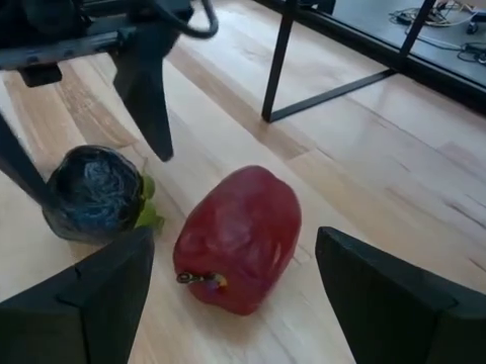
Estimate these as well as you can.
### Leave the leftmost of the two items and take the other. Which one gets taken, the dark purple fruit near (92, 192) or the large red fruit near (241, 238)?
The large red fruit

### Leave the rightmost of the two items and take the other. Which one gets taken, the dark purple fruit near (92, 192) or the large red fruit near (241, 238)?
The dark purple fruit

